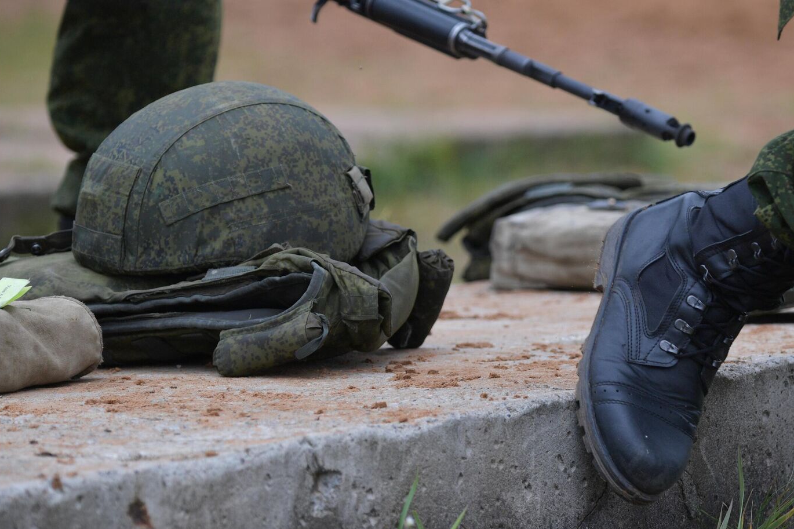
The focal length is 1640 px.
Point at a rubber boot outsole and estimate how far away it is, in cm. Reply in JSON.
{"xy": [582, 369], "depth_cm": 145.2}
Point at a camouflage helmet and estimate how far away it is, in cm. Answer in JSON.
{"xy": [219, 184], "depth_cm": 165.3}
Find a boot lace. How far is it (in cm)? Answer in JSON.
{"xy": [731, 302], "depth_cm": 146.6}
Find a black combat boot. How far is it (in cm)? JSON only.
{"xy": [672, 327], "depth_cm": 145.9}
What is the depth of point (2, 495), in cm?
115.8
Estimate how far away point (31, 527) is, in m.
1.169
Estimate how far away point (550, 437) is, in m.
1.433
